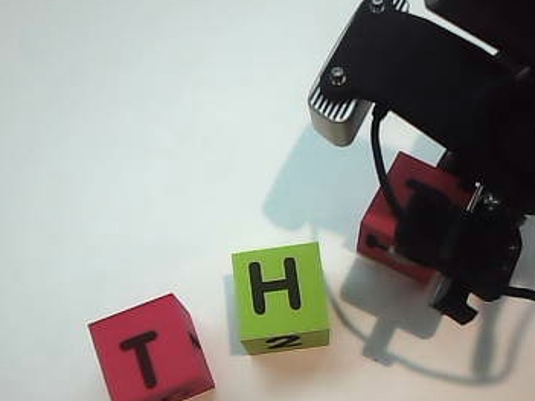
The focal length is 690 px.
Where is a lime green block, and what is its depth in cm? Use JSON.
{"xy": [281, 293], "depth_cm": 38.7}
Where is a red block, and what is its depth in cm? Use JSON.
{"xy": [148, 349], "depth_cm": 38.0}
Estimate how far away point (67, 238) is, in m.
0.453
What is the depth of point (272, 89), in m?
0.478
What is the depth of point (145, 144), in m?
0.470
